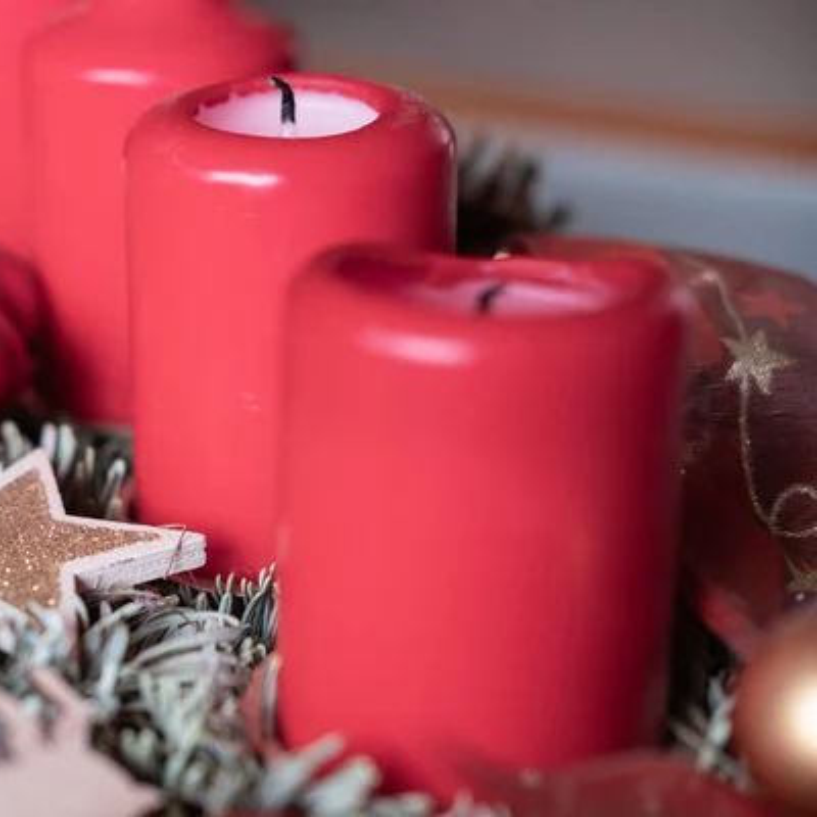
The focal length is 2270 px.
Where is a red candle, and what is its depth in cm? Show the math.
Location: (478, 509)
Edges: (462, 787), (491, 264)
Apparent span = √((491 - 462)² + (787 - 264)²) = 524 px
Actual span ≈ 7.6 cm
Distance from the camera = focal length · actual span / apparent span = 2270 · 7.6 / 524 = 32.9 cm
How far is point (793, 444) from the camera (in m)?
0.39
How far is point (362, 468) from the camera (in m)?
0.33
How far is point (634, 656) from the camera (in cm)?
33.5
